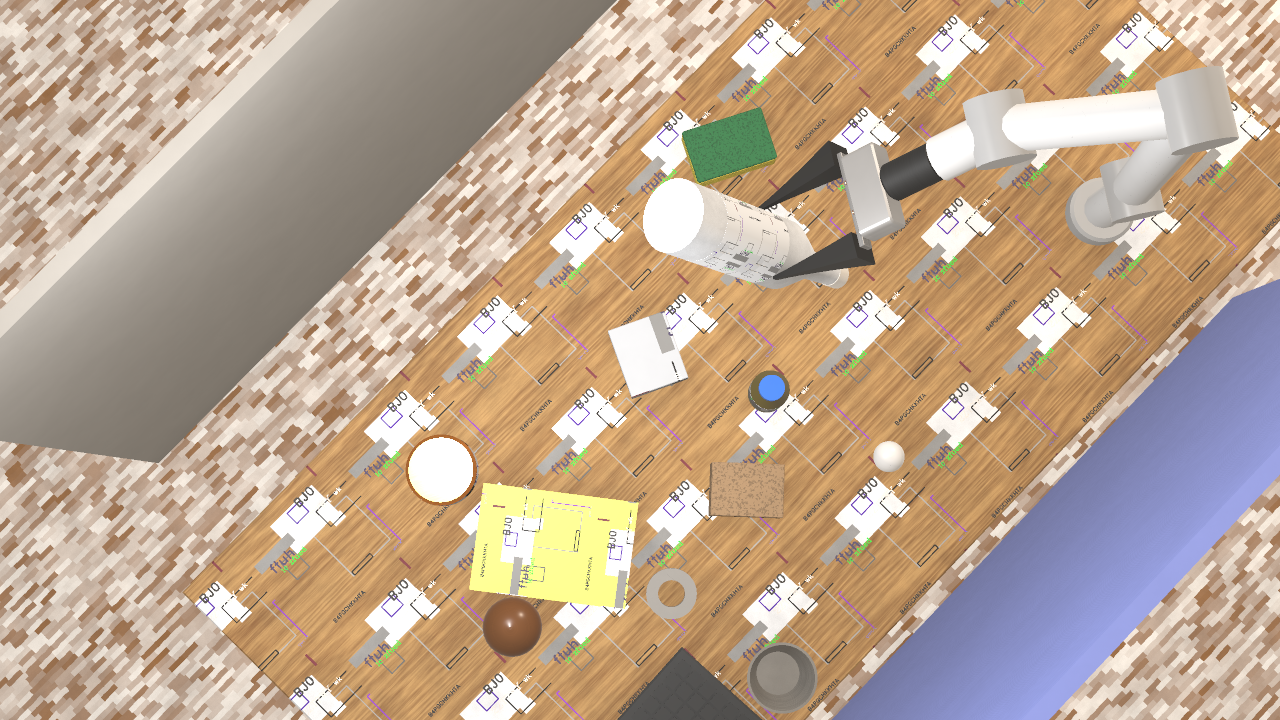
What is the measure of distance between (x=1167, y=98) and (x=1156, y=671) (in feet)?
4.86

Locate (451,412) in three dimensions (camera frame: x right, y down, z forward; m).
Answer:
(-0.228, 0.064, 2.359)

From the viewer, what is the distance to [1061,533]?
2629mm

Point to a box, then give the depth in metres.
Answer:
[746, 490], 2.275 metres

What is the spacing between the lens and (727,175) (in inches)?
92.80

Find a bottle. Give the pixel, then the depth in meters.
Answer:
(768, 391), 2.259 meters

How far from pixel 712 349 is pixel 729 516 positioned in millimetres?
203

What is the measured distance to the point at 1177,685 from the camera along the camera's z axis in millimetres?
2989

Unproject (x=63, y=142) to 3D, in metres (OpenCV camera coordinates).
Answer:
(-0.907, -0.342, 3.068)

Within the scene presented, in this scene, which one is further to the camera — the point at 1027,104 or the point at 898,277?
the point at 898,277

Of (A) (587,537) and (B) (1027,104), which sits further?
(A) (587,537)

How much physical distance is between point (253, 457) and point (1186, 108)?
1736mm

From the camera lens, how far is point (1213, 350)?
9.170 feet

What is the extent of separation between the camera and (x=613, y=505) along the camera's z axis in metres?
2.34

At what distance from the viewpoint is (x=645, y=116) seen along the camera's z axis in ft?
10.07

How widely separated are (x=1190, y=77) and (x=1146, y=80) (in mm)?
696

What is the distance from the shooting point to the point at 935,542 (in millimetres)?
2344

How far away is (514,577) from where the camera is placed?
2331mm

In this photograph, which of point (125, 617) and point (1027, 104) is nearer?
point (1027, 104)
